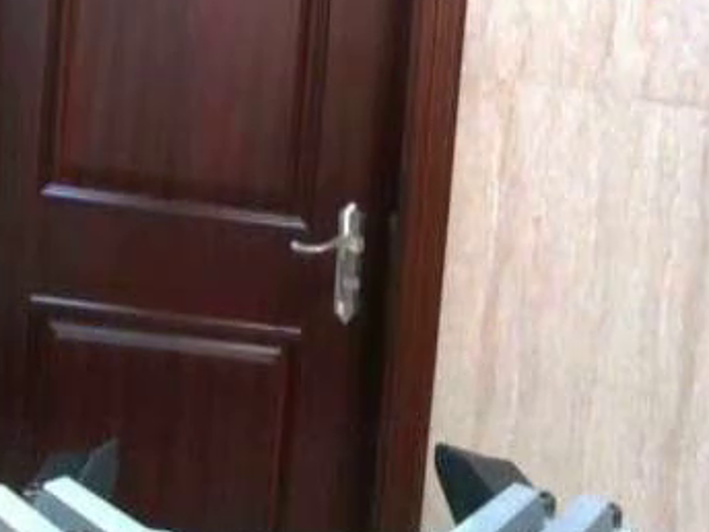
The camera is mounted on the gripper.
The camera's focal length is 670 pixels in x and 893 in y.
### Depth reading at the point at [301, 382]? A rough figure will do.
1.11 m or so.

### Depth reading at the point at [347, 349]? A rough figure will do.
1.12 m or so.

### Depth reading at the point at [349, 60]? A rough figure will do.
1.10 m or so.

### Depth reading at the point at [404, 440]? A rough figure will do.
1.02 m or so.

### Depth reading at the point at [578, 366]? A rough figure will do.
1.11 m or so.

